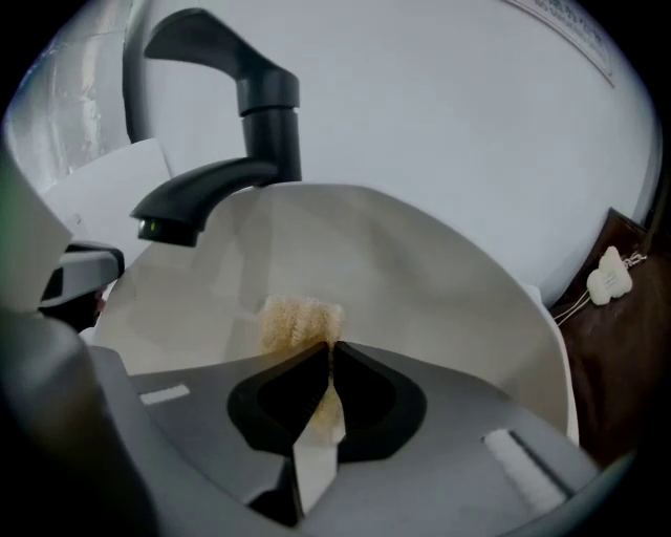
Question: Estimate the camera's range to the point at (301,145).
[1] 10 centimeters [2] 17 centimeters
Answer: 2

Question: Measure the point at (336,155) to the point at (370,335), straight line.
[1] 19 centimeters [2] 35 centimeters
Answer: 1

Question: the point at (361,202) further from lens than the point at (268,260)
[1] Yes [2] No
Answer: 2

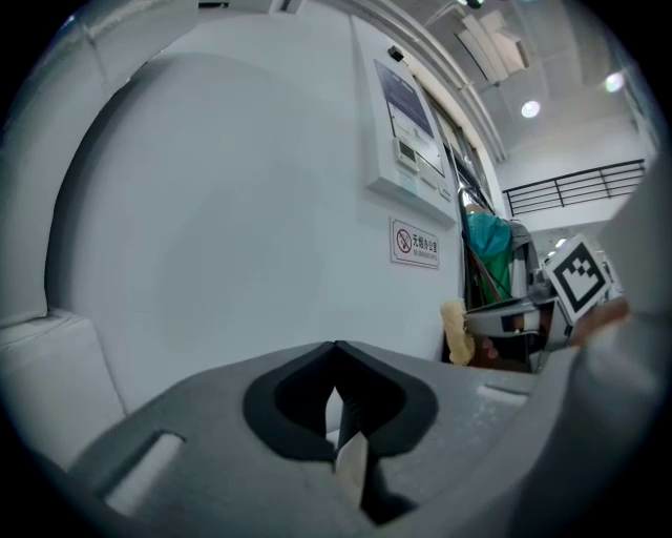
Question: Estimate the camera's range to the point at (233,144).
[1] 21 centimeters [2] 29 centimeters
Answer: 1

Question: Measure the point at (376,287) to the point at (370,350), straight line.
[1] 26 centimeters [2] 40 centimeters
Answer: 1

Question: the point at (455,254) further from lens than the point at (332,265)
[1] No [2] Yes
Answer: 2

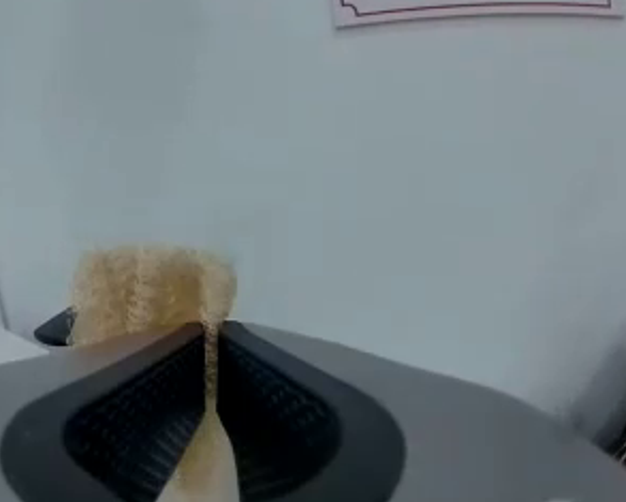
Question: Estimate the camera's range to the point at (473,120).
[1] 7 centimeters [2] 13 centimeters [3] 24 centimeters
Answer: 3

Question: Measure the point at (75,39) to the point at (18,3), straight line.
[1] 29 centimeters [2] 16 centimeters
Answer: 2

Question: the point at (16,223) further from lens than the point at (75,39)
[1] Yes [2] No
Answer: 1

